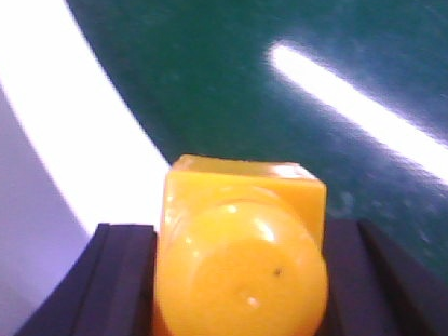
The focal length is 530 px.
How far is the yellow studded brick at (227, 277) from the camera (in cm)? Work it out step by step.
Actual size ≈ 3.0 cm
Opposite edges: (154, 274), (327, 283)
Size in pixels = √((327 − 154)² + (283 − 274)²) = 173 px
Distance = focal length × actual size / size in pixels = 530 × 3.0 / 173 = 9.2 cm
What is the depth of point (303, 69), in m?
0.41
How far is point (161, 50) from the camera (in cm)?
40.7
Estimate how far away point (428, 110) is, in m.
0.40
